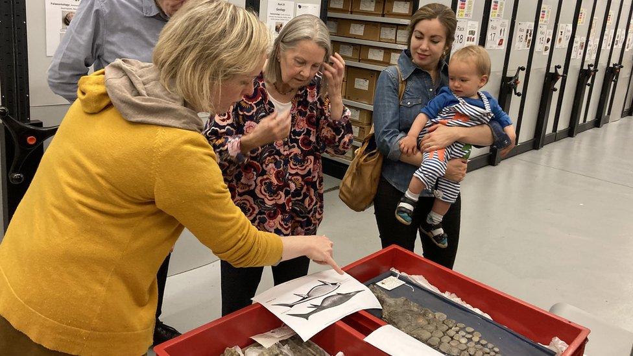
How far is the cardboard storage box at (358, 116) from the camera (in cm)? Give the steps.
Edge pixels: (348, 107), (372, 112)
Actual size ≈ 23.7 cm
Apparent size = sqrt((372 - 348)^2 + (112 - 107)^2) = 25 px
Focal length ≈ 510 px
Depth = focal length * actual size / apparent size = 510 * 23.7 / 25 = 483.5 cm
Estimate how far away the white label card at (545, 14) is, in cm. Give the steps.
Edge pixels: (546, 4), (543, 23)
Actual size ≈ 23.5 cm
Apparent size = sqrt((546 - 543)^2 + (23 - 4)^2) = 19 px
Depth = focal length * actual size / apparent size = 510 * 23.5 / 19 = 630.8 cm
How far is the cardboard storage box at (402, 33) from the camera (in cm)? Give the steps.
Edge pixels: (402, 25), (402, 44)
Actual size ≈ 17.2 cm
Apparent size = 44 - 25 = 19 px
Depth = focal length * actual size / apparent size = 510 * 17.2 / 19 = 461.7 cm
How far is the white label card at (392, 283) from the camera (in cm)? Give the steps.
Edge pixels: (376, 284), (405, 282)
Actual size ≈ 9.5 cm
Apparent size = sqrt((405 - 376)^2 + (284 - 282)^2) = 29 px
Depth = focal length * actual size / apparent size = 510 * 9.5 / 29 = 167.1 cm
